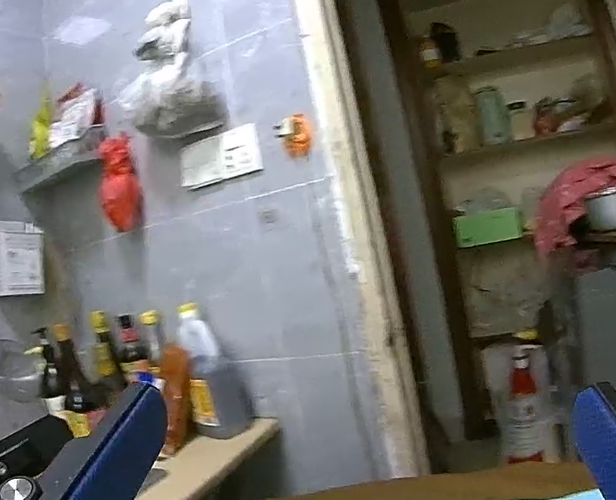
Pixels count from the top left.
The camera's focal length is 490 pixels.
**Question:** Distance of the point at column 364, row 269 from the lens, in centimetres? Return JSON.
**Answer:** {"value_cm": 80.6}

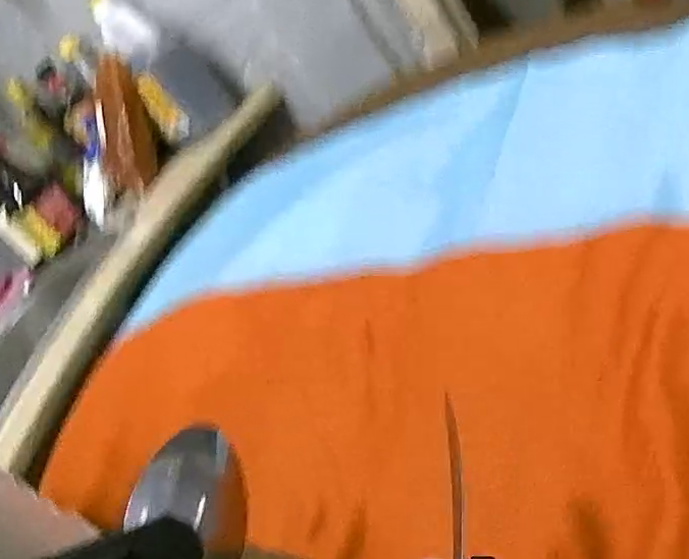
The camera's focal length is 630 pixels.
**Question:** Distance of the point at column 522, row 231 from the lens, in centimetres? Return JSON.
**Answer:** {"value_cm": 27.6}

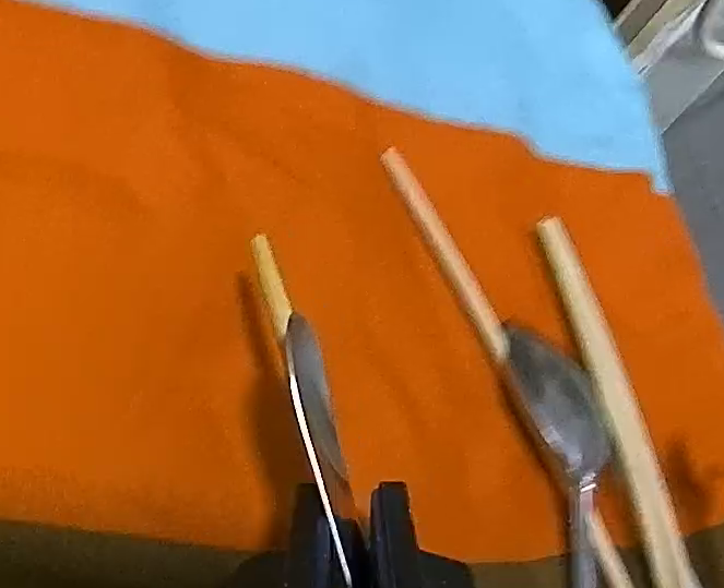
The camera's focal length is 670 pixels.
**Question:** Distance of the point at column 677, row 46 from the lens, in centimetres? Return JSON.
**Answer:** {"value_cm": 76.0}

